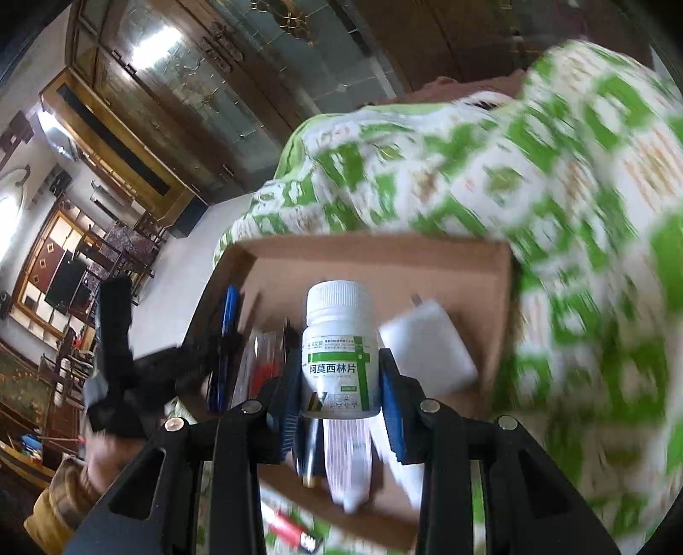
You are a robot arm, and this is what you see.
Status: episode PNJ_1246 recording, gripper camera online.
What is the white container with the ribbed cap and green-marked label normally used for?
Holding pills or tablets
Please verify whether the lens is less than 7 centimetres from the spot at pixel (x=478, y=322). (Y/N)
N.
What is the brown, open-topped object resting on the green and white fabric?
It is a cardboard box.
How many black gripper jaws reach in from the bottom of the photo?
There are two black gripper jaws.
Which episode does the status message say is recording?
The episode being recorded is PNJ_1246.
